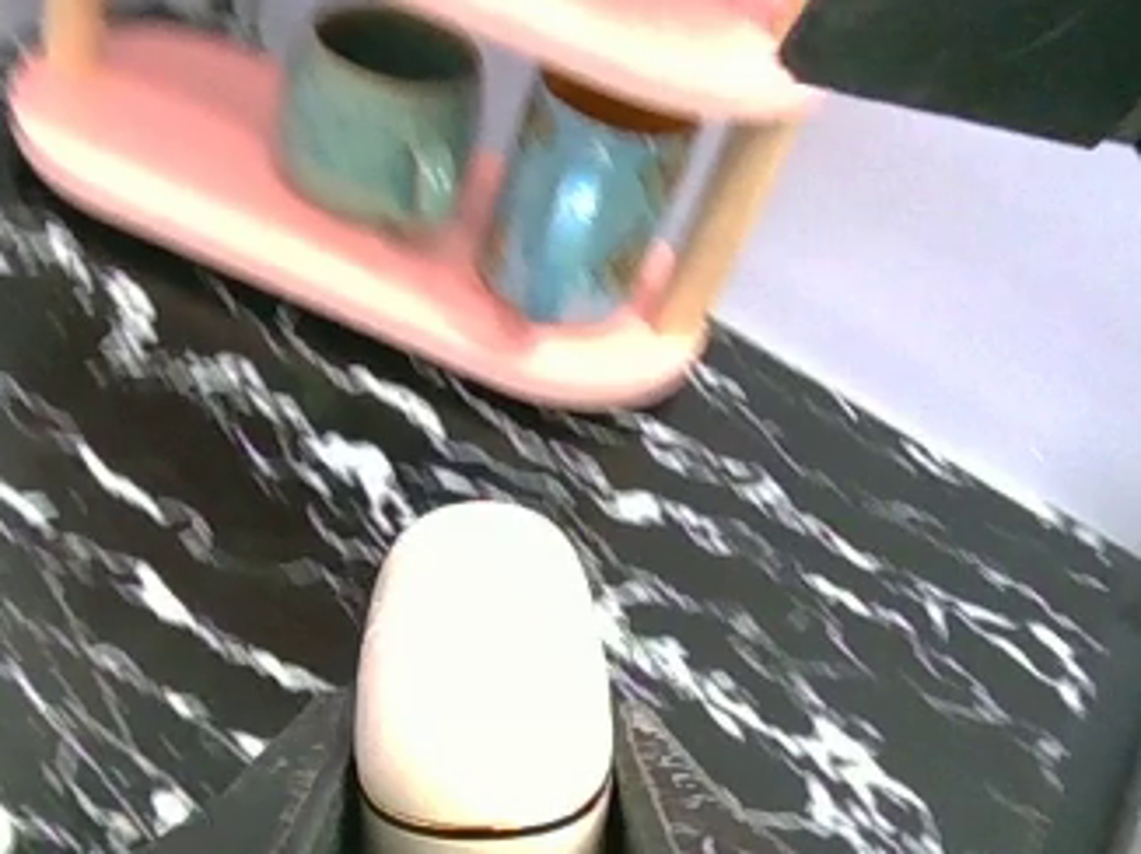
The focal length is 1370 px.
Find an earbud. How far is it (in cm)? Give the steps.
Pixel: (481, 705)
Edge pixels: (358, 773), (610, 773)
Span in the image = 610 − 358 = 252 px
Real span ≈ 2.2 cm
Distance = focal length × real span / span in the image = 1370 × 2.2 / 252 = 12.0 cm
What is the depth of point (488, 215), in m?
0.694
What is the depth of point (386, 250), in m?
0.705
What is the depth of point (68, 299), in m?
0.666
